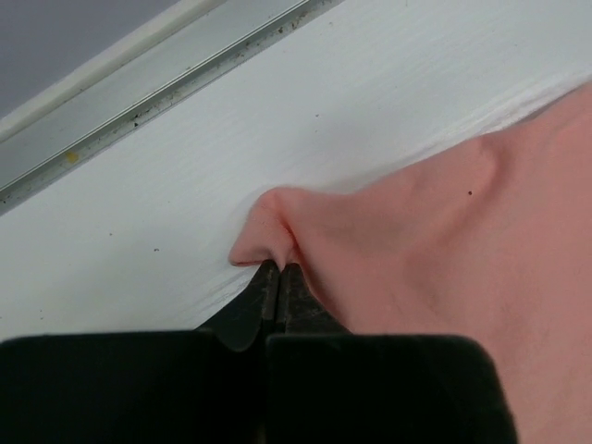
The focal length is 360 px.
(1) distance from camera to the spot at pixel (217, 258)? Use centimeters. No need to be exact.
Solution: 16
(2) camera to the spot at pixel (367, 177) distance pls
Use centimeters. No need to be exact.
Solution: 15
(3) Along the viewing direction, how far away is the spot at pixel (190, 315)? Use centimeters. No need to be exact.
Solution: 16
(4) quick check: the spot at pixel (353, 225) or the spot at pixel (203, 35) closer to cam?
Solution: spot at pixel (353, 225)
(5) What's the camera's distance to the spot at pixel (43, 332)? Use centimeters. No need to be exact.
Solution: 16
